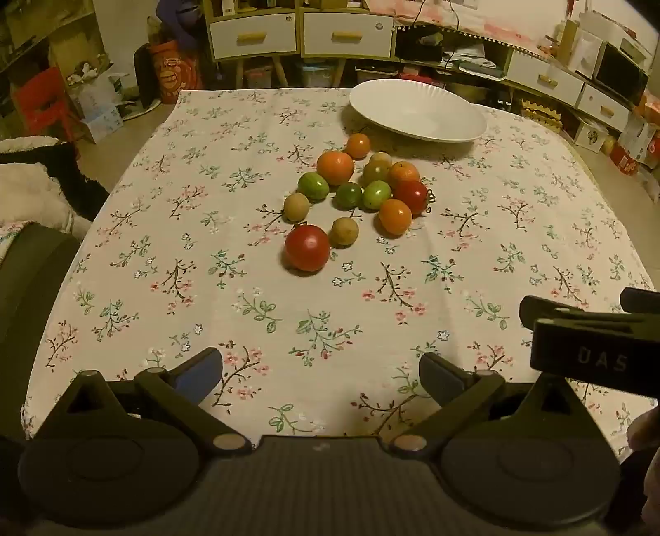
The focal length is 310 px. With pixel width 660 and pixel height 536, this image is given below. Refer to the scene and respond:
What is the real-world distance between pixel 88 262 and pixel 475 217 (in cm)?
44.1

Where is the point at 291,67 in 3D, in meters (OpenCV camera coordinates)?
(-0.129, -0.956, 1.117)

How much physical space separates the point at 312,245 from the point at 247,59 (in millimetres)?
1281

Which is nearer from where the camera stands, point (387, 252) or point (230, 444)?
point (230, 444)

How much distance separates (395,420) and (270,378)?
97mm

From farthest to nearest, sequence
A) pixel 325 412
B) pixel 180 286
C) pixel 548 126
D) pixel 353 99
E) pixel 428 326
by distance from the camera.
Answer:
pixel 548 126 → pixel 353 99 → pixel 180 286 → pixel 428 326 → pixel 325 412

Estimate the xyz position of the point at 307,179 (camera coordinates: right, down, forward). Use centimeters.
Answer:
(-1.4, -10.7, 30.7)

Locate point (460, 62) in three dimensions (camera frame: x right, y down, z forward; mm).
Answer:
(591, -930, 950)

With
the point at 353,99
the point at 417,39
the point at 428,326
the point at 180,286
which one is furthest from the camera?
the point at 417,39

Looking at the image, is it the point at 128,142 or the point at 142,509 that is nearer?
the point at 142,509

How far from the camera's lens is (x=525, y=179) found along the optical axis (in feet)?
1.131

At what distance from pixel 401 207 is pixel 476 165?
0.183 meters

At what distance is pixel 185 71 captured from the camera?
1.078 metres

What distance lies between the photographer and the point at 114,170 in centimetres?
92.3

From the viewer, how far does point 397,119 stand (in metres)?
0.409

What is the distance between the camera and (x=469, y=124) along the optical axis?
1.237 ft

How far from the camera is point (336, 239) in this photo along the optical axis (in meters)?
0.278

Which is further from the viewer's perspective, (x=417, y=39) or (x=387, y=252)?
(x=417, y=39)

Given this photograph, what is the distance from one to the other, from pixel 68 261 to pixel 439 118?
22.87 inches

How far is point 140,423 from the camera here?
0.187 ft

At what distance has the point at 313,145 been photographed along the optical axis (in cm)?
37.5

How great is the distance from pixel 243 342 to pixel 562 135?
1841 mm

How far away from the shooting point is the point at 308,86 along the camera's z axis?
1.174m
